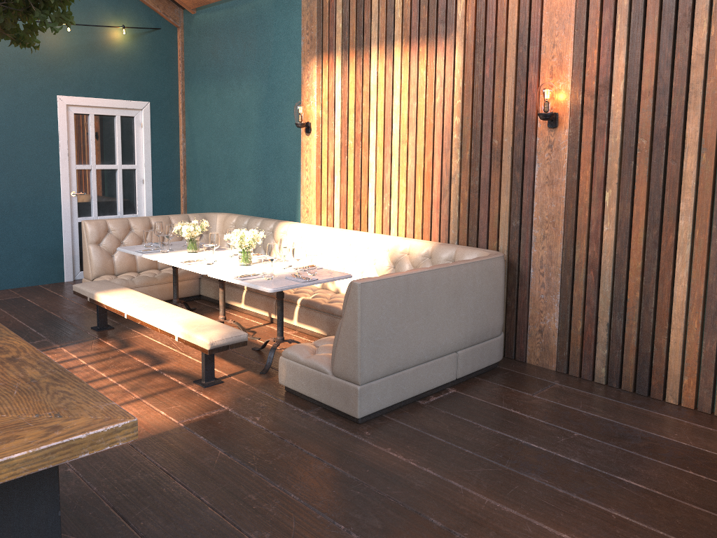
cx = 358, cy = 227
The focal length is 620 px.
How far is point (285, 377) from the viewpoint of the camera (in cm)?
407

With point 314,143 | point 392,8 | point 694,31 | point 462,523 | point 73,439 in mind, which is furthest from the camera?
point 314,143

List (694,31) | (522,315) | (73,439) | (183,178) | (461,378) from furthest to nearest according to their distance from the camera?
(183,178)
(522,315)
(461,378)
(694,31)
(73,439)

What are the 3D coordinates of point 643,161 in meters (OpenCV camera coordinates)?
(1.86, -0.43, 4.04)

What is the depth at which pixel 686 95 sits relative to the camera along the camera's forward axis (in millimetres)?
3855

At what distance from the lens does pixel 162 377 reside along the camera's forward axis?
4368mm

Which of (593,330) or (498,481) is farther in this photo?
(593,330)

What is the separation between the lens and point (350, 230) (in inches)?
233

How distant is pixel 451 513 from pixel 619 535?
2.30ft

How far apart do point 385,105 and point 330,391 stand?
112 inches

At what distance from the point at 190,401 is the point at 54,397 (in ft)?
8.52

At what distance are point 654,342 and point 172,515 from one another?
3.12 metres

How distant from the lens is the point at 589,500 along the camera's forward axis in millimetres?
2879

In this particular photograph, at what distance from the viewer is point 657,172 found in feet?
13.1

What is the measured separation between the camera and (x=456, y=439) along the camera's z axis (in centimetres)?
348

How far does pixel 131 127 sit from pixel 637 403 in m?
6.58

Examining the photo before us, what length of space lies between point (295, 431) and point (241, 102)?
4737 mm

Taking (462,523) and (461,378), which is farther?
(461,378)

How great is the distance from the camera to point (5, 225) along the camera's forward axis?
6.96 metres

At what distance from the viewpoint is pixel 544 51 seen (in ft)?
14.7

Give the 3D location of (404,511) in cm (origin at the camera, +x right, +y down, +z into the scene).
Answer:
(21, 127, 277)

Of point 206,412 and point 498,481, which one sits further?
point 206,412

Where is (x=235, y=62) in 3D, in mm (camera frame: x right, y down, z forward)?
(-1462, -1957, 7372)
